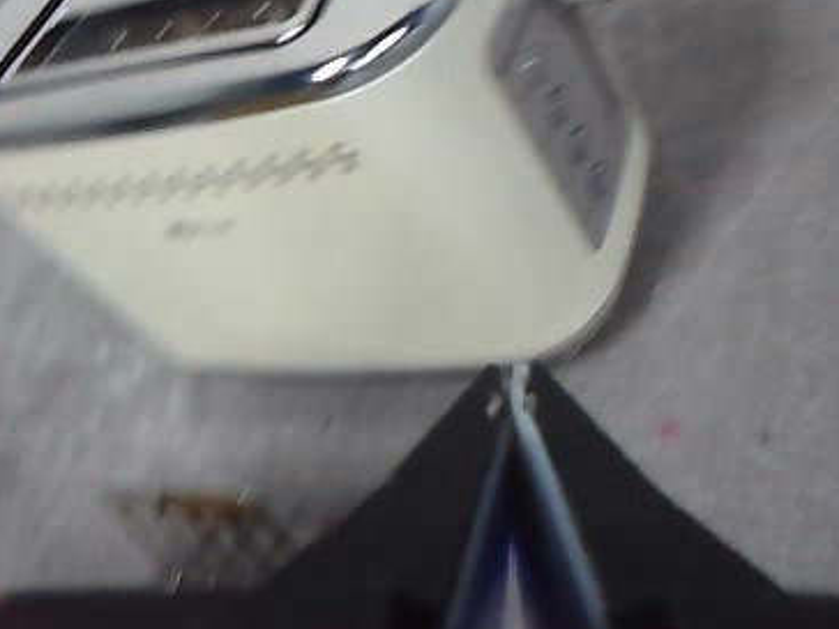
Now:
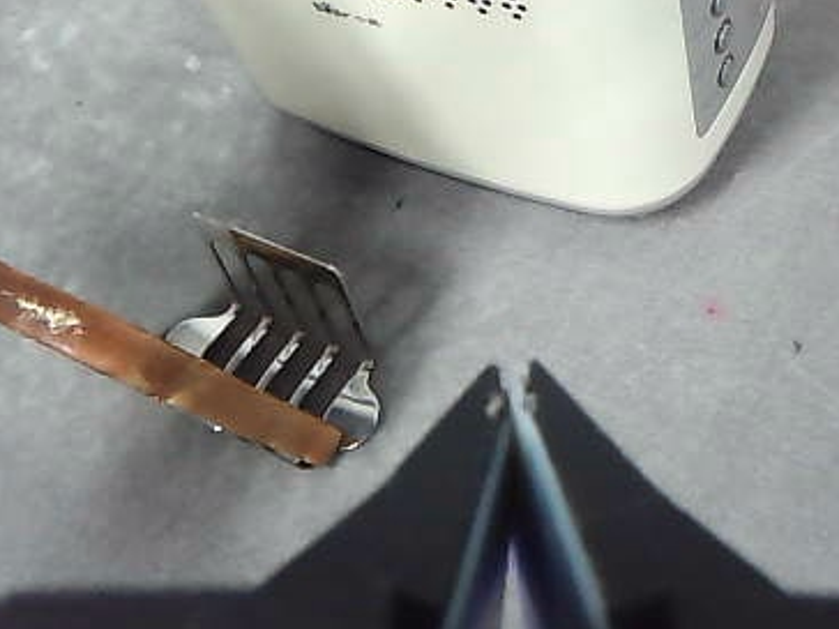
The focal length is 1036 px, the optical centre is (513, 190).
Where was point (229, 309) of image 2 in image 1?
hidden
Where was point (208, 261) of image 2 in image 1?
[139, 549]
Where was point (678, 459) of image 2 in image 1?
hidden
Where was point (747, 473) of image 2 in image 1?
hidden
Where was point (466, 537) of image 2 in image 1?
on the gripper
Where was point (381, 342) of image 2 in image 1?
hidden
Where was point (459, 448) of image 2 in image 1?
on the gripper
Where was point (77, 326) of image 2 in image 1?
out of view
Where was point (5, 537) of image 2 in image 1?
out of view
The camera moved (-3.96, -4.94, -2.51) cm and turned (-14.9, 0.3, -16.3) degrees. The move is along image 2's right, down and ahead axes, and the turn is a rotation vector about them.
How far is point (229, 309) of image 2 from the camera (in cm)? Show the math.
Same point in image 1: hidden, so can't triangulate
Depth ≈ 47.8 cm
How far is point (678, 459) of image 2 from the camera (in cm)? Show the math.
Same point in image 1: hidden, so can't triangulate
Depth ≈ 39.8 cm
